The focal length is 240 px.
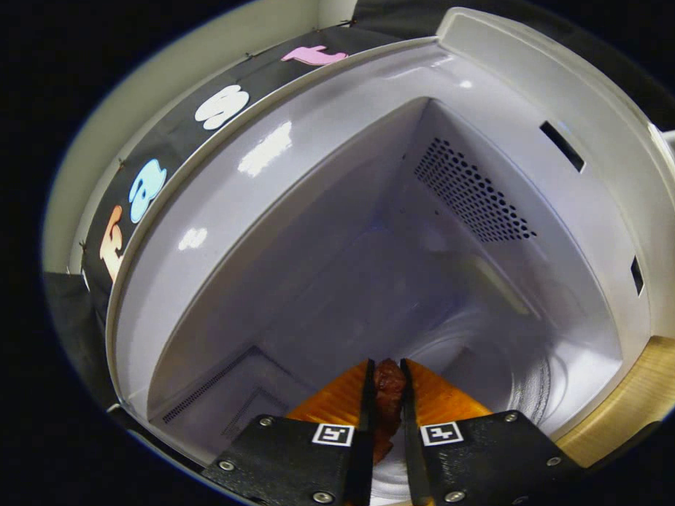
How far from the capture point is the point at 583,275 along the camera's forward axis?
0.05 meters

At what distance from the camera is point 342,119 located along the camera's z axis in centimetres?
4.8

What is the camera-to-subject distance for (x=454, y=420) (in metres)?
0.06

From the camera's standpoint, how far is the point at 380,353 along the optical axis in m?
0.26

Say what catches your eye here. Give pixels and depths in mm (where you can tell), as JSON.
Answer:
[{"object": "open white microwave", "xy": [470, 211], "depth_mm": 96}, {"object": "round glass turntable", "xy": [521, 378]}]

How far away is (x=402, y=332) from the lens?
254 millimetres

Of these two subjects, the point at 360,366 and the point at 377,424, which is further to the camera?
the point at 360,366

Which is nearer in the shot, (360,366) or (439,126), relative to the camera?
(439,126)

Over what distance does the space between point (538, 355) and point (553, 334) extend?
21 millimetres

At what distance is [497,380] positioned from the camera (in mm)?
119

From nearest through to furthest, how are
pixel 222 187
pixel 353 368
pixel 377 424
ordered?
pixel 222 187 → pixel 377 424 → pixel 353 368

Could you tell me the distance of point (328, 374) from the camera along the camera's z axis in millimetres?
262

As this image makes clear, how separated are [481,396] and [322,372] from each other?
196 mm

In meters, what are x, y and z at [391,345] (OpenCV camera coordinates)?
(0.062, 0.129, 0.257)

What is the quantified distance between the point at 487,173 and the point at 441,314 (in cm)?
22.7

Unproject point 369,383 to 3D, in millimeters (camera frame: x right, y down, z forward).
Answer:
(13, 74, 98)

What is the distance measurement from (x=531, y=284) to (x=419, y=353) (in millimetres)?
186

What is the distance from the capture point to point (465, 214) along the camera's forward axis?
0.335ft
